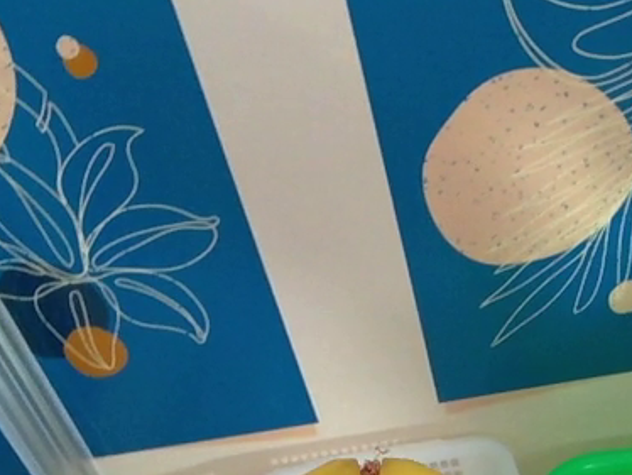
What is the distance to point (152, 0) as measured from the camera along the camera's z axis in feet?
1.616

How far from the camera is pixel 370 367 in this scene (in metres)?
0.636

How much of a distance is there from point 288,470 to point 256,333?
0.501 feet

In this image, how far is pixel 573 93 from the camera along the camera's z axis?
496 mm

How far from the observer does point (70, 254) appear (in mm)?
601

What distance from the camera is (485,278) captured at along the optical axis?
0.579 m

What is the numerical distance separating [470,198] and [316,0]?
198 mm

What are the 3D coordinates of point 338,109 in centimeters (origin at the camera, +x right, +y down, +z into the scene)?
(1.8, -10.0, 51.9)

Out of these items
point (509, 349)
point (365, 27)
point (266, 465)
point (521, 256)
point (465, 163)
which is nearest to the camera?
point (365, 27)

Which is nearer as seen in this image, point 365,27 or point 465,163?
point 365,27

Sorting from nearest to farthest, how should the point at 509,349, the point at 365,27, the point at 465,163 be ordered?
the point at 365,27 < the point at 465,163 < the point at 509,349

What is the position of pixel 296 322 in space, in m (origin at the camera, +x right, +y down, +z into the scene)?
(-0.017, 0.078, 0.617)

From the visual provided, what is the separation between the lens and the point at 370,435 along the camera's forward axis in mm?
677

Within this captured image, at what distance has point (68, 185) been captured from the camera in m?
0.569

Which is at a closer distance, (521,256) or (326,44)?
(326,44)

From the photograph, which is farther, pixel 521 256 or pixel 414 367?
pixel 414 367

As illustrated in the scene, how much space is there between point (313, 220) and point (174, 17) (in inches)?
7.53

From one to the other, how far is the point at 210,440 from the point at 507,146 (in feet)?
1.395

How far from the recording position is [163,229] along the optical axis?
581mm

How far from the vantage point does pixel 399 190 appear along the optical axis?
546 mm

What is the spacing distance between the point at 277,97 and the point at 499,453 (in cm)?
37.7

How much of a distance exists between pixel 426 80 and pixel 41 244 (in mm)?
361

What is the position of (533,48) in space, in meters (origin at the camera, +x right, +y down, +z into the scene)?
(0.161, -0.140, 0.483)
